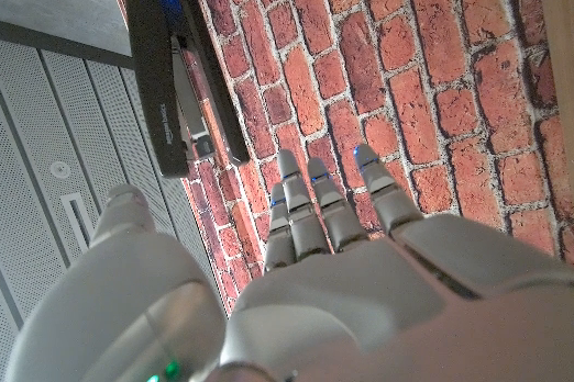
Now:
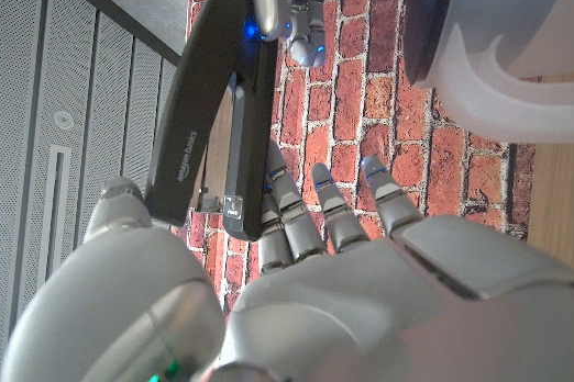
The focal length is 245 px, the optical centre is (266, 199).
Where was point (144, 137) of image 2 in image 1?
[137, 152]
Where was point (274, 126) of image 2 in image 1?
[247, 74]
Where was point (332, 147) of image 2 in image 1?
[312, 64]
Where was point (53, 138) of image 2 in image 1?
[59, 189]
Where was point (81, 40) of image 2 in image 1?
[38, 86]
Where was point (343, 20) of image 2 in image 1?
out of view
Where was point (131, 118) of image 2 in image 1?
[117, 139]
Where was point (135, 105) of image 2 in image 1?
[116, 126]
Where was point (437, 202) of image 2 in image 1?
[439, 66]
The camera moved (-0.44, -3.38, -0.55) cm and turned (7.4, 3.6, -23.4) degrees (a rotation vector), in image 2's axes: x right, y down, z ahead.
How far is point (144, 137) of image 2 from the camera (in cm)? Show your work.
Match in image 1: (137, 152)
Lens distortion: small
Without the rotation = (137, 152) rotated by (-7.4, -3.6, 23.4) degrees = (145, 132)
Shift in y = 132 - 137 = -5 px, too small to triangulate
Depth by eye ≈ 145.3 cm
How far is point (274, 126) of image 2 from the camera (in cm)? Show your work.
Match in image 1: (247, 74)
Lens distortion: small, but non-square pixels can throw off triangulation
Depth by eye ≈ 65.9 cm
